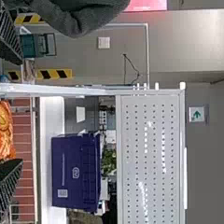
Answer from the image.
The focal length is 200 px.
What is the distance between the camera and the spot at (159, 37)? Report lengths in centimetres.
220.3 cm.
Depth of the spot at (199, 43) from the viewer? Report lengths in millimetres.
2195 mm.
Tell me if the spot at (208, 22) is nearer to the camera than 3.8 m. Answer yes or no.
Yes.
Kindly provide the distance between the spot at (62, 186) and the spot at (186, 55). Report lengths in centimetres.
179.9 cm.
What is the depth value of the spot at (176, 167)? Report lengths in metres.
0.595 m.
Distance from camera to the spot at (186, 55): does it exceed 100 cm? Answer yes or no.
Yes.
